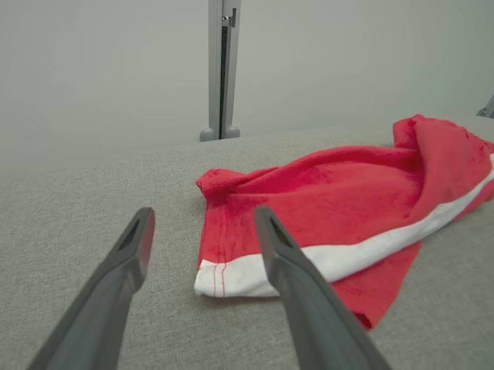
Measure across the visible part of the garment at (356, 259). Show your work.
Real size ≈ 13.7 cm
Edges: (327, 149), (374, 326)
Apparent size = √((374 − 327)² + (326 − 149)²) = 183 px
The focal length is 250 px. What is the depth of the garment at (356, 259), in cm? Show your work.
Distance = focal length × real size ÷ apparent size = 250 × 13.7 ÷ 183 = 18.7 cm
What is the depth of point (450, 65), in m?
0.73
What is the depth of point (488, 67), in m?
0.78
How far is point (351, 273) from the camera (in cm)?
15.9
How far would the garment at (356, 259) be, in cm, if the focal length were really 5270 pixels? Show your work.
Distance = focal length × real size ÷ apparent size = 5270 × 13.7 ÷ 183 = 394.5 cm
